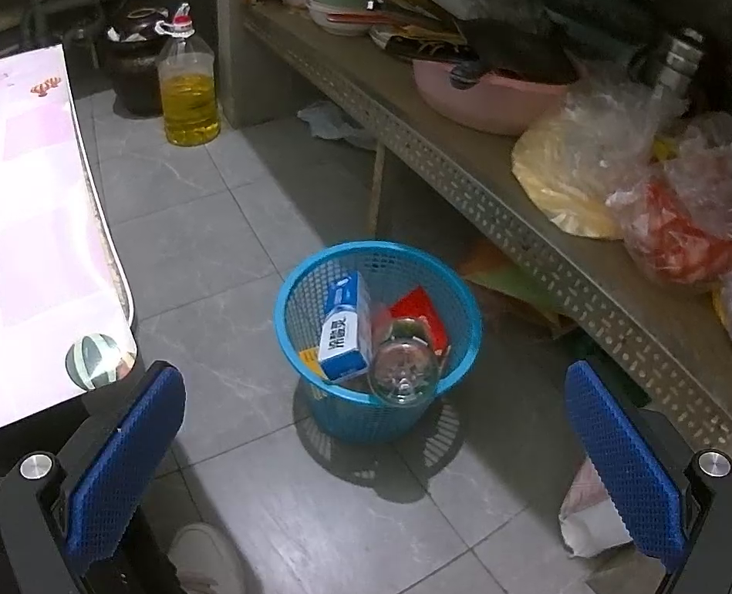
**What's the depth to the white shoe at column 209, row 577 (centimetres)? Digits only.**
48.0

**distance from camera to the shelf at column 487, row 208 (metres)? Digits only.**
0.526

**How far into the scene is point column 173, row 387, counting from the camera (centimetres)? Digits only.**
10.5

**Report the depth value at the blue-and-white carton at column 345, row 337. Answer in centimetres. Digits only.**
51.6

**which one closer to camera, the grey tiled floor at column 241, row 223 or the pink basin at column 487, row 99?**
pink basin

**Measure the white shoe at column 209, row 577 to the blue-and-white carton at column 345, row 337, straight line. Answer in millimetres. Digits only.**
345

